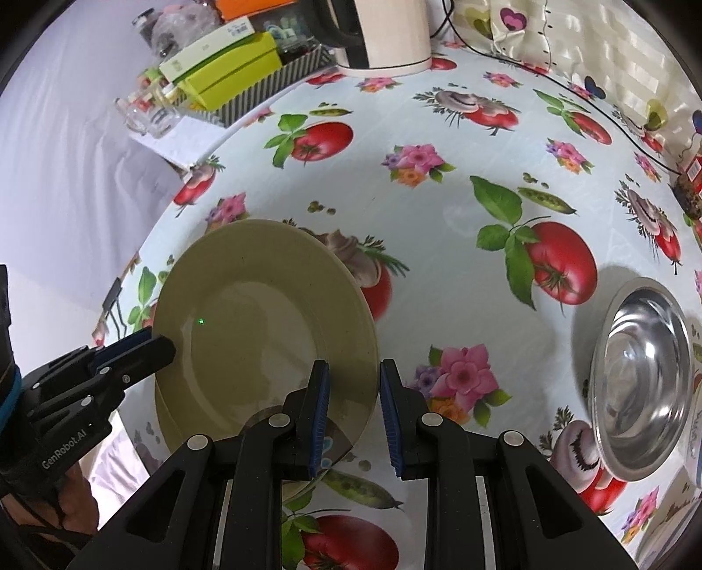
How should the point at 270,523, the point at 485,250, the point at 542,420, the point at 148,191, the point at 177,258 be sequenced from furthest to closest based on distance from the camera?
the point at 148,191 > the point at 177,258 > the point at 485,250 > the point at 542,420 > the point at 270,523

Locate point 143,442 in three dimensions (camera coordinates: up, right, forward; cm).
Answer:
(-13.7, -19.7, 17.3)

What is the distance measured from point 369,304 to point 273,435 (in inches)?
4.46

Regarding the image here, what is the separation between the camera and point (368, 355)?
117mm

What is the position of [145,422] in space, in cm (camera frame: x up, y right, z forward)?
(-11.6, -19.1, 17.9)

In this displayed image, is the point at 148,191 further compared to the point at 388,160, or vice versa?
the point at 148,191

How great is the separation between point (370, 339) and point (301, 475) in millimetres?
66

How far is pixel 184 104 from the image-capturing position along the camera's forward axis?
0.39 m

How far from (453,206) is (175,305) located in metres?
0.20

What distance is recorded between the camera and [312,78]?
11.99 inches

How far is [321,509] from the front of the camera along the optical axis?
13.2cm

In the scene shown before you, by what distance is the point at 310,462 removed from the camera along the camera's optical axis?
0.213 feet

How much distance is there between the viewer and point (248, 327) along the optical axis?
0.14 meters

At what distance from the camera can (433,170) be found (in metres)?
0.20

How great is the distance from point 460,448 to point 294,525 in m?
0.15

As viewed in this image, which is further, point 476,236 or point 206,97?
point 206,97

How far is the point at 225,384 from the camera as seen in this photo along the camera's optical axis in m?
0.14

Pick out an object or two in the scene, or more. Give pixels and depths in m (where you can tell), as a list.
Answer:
- beige plate [263,316]: 0.142 m
- white kettle [386,34]
- patterned brown-and-blue dish [335,443]: 0.116 m
- steel bowl [640,386]
